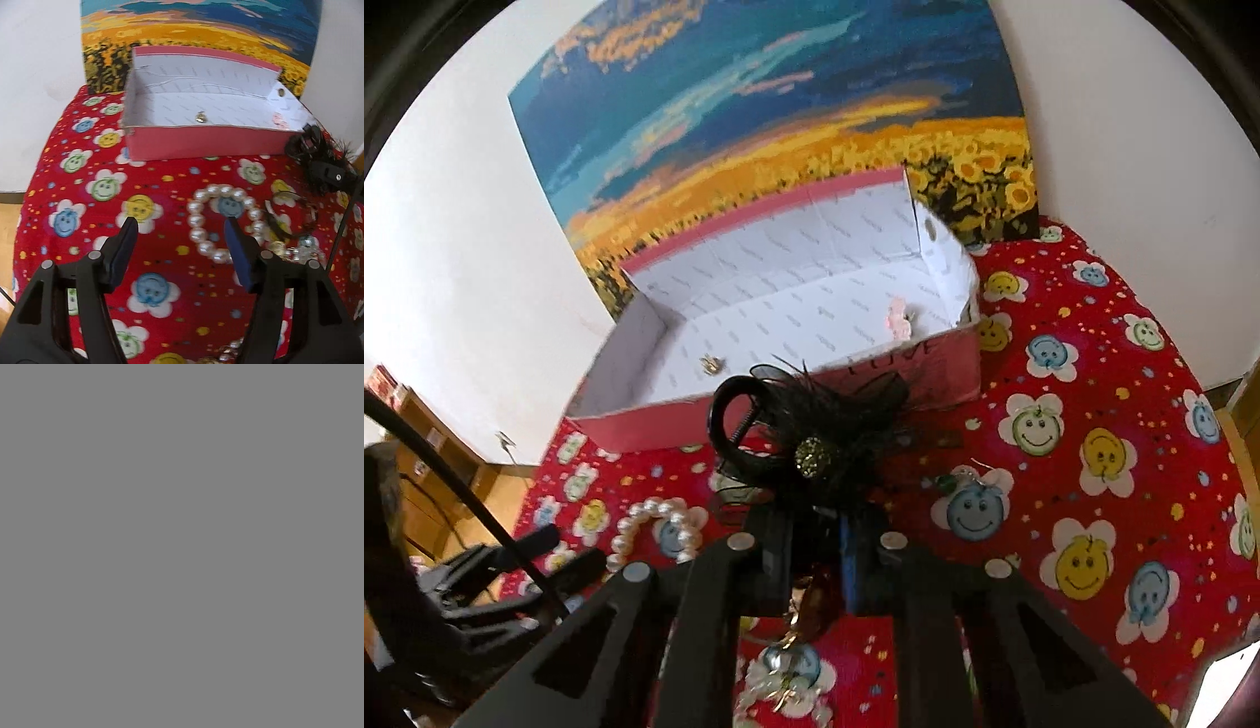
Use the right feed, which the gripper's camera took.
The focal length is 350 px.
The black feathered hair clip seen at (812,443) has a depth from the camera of 117 millimeters.
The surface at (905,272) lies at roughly 263 millimeters from the camera.
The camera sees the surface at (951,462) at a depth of 154 millimeters.
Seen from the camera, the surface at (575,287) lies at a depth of 413 millimeters.
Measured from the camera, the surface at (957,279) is 195 millimeters away.
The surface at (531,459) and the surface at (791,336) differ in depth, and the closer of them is the surface at (791,336).
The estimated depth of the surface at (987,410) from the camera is 163 millimeters.
